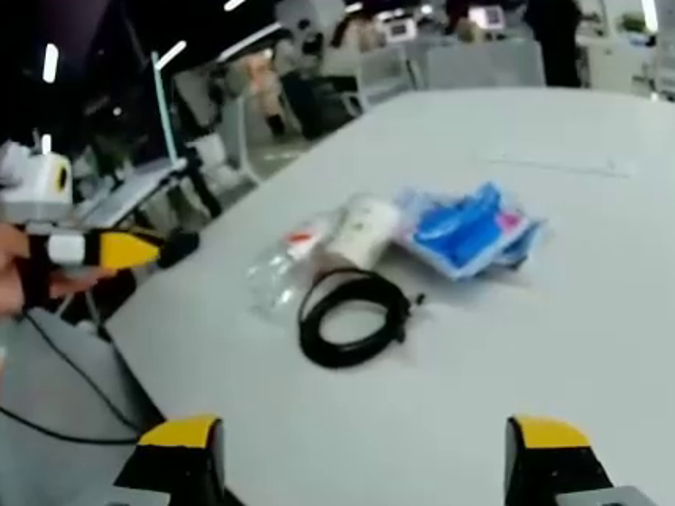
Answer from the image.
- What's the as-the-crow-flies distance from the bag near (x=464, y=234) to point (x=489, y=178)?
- 18.6 centimetres.
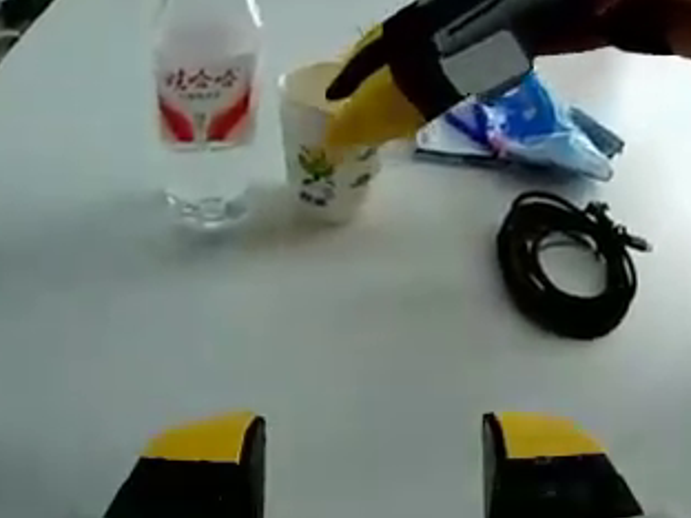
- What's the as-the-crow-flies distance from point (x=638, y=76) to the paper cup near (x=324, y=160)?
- 71.9 centimetres.
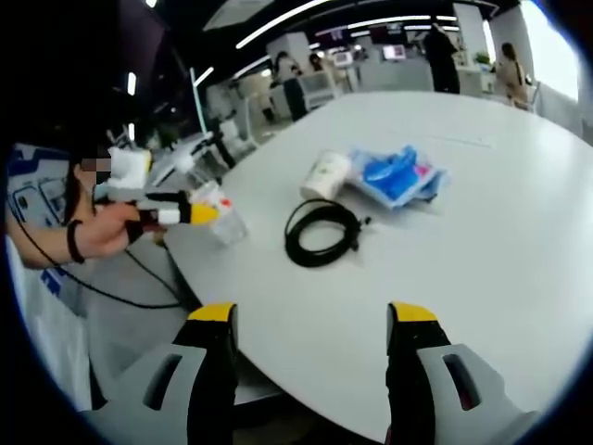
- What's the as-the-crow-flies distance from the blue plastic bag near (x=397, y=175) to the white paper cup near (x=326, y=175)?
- 11.1 centimetres.
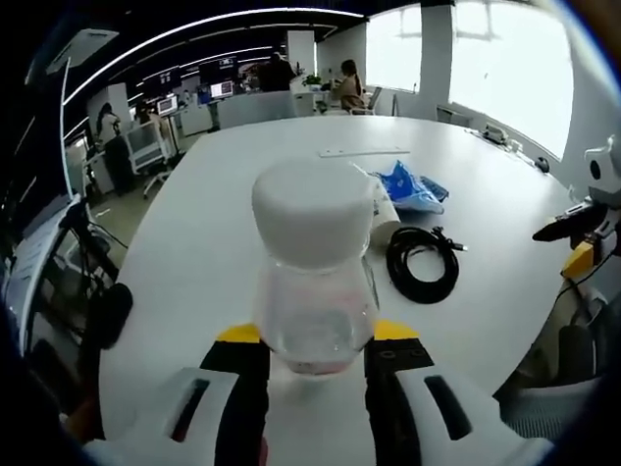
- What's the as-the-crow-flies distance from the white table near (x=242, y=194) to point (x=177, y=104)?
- 325.7 centimetres.
